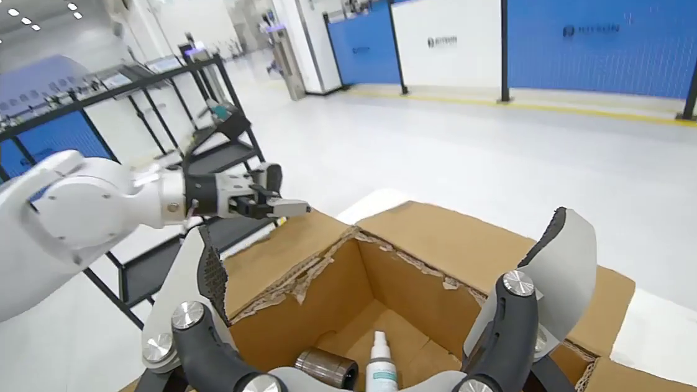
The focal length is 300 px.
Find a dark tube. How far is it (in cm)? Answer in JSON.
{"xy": [327, 367], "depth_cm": 36.9}
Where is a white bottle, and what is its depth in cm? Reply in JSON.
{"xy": [381, 369], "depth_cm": 36.0}
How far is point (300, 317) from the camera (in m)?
0.390
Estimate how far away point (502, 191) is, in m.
1.780
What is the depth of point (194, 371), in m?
0.069
